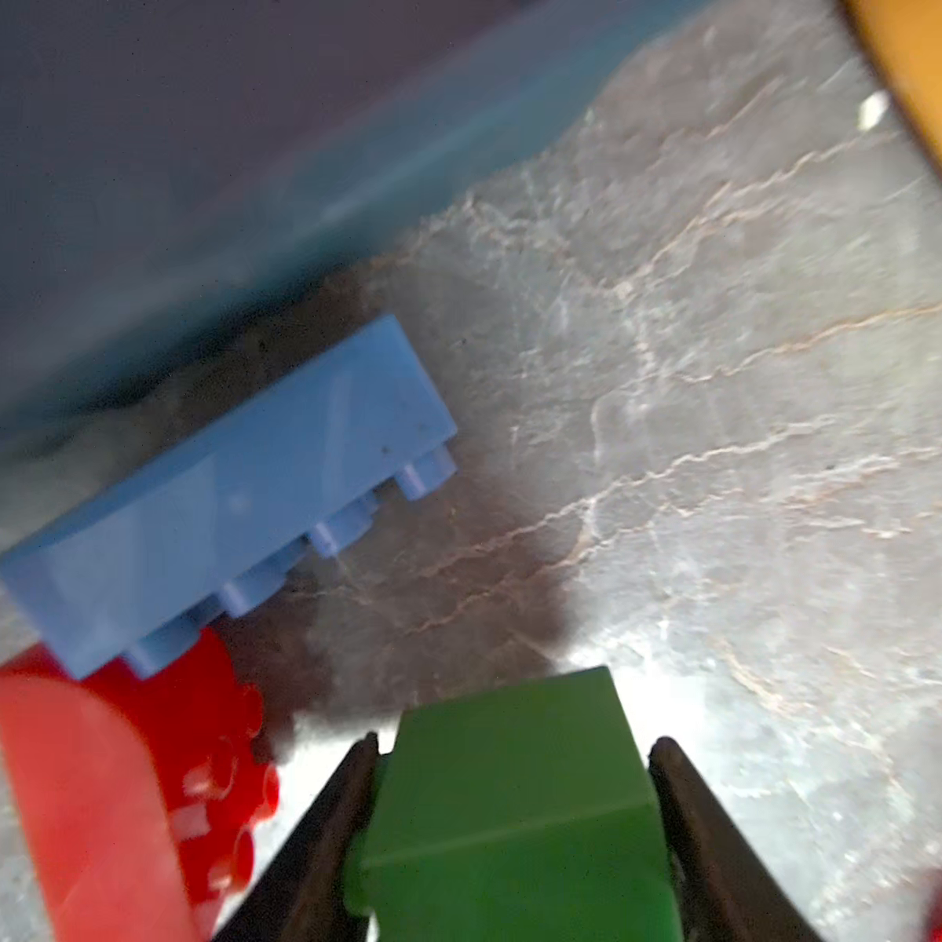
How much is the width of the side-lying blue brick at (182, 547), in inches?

I'd estimate 1.0 inches.

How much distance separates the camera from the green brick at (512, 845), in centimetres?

About 6.6 centimetres.

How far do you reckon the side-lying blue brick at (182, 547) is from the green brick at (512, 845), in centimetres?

Looks like 5.9 centimetres.

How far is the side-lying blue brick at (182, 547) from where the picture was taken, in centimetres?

Close to 7.7 centimetres.

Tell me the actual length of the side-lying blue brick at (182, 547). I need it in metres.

0.064 metres, roughly.

